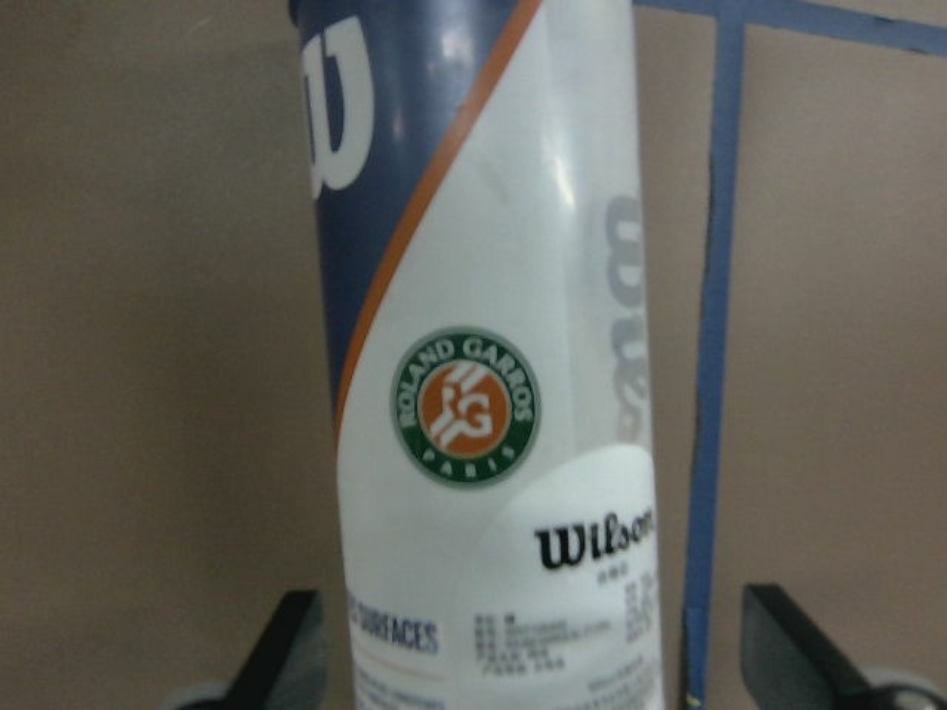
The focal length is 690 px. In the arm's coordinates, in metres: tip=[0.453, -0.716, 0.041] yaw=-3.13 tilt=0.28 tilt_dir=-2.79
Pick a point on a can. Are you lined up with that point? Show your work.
Can: pixel (475, 122)
Going straight down, the gripper lands at: (527, 604)
Offset right in the picture ~ -0.021 m
Offset up in the picture ~ 0.097 m
Picture right, in the arm's axes = (cos(yaw), sin(yaw)) = (cos(-3.13), sin(-3.13)) = (-1.000, -0.012)
Picture up, in the arm's axes = (-sin(yaw), cos(yaw)) = (0.012, -1.000)
Move = offset right * picture right + offset up * picture up = -0.021 * (-1.000, -0.012) + 0.097 * (0.012, -1.000) = (0.022, -0.097) m
Target = tip + move = (0.453, -0.716) + (0.022, -0.097) = (0.475, -0.813) m
Length of the move = sqrt(0.022**2 + (-0.097)**2) = 0.099 m
Lined up (within 0.02 m)? 0.099 >= 0.02, so no
